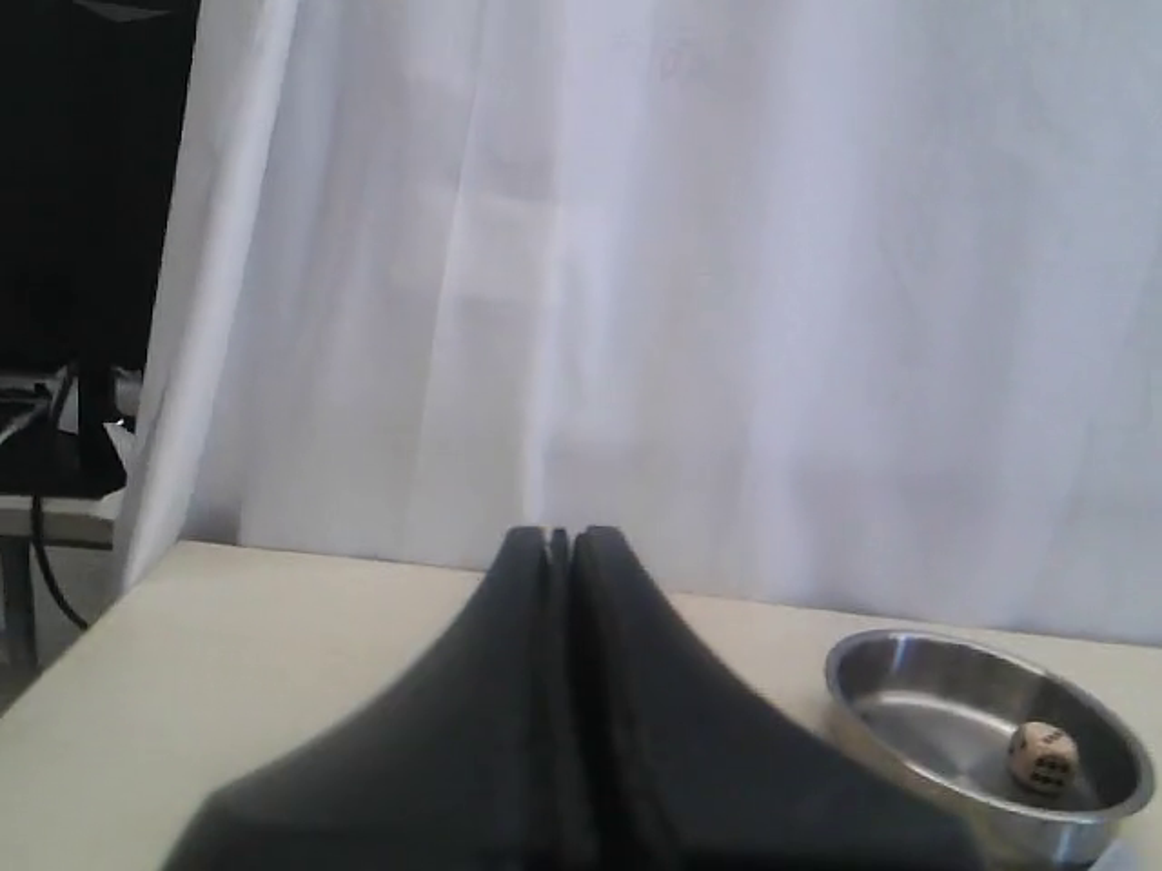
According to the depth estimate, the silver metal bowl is 58.8cm from the camera.
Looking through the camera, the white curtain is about 67.4cm away.
